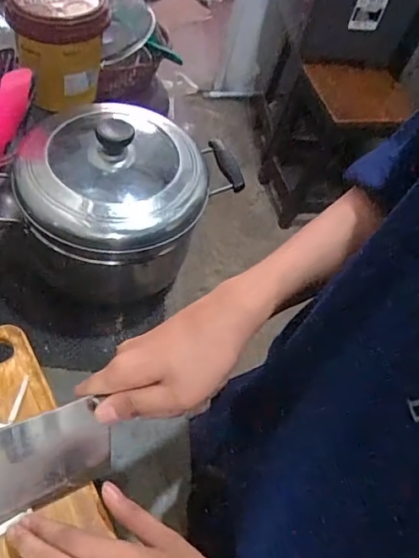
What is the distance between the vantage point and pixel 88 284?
61.6 cm

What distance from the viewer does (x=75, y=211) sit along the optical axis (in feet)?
1.67

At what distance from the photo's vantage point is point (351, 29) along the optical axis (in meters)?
1.73

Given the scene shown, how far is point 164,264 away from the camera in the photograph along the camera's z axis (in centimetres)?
62.6

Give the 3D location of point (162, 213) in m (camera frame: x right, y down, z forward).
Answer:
(-0.056, -0.070, 0.540)

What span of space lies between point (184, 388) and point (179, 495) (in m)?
0.25

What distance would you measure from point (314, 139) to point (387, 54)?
0.58 metres

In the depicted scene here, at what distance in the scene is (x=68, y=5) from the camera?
1.995 feet

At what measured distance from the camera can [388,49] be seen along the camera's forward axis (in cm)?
176.6

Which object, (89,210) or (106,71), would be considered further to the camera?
(106,71)

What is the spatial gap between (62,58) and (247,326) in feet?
1.55

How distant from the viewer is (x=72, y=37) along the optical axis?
0.61 m

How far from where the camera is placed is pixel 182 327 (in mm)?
342

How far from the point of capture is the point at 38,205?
1.708 feet

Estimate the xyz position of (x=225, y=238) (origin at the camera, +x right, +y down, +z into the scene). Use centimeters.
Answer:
(4.0, -14.8, 190.7)

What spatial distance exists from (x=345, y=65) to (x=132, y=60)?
3.798 feet

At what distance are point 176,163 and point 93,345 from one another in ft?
0.82

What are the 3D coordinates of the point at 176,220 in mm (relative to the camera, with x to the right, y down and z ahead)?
(-42, -63, 553)

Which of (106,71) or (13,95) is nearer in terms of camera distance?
(13,95)

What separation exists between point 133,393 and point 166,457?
24.0cm
